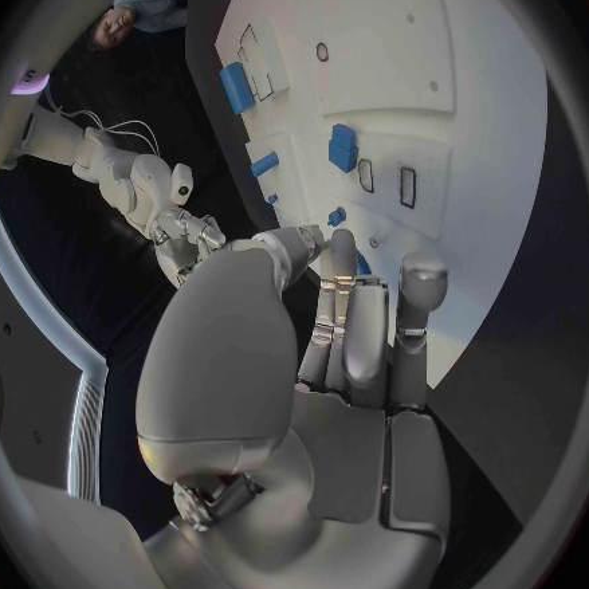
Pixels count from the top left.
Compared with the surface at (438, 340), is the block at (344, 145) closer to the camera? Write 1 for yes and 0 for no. 1
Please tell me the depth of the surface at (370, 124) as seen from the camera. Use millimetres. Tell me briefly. From the viewpoint of this photo, the surface at (370, 124) is 104 mm away.
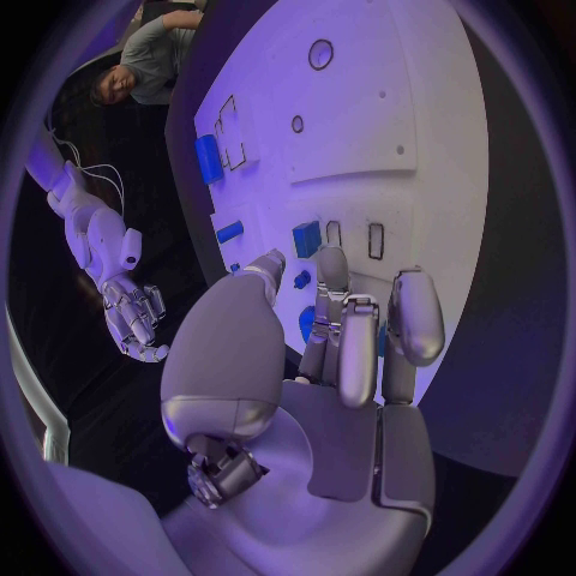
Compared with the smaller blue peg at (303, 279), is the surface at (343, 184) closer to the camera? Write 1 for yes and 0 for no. 1
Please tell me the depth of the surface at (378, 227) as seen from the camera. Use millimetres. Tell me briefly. From the viewpoint of this photo, the surface at (378, 227) is 108 mm away.
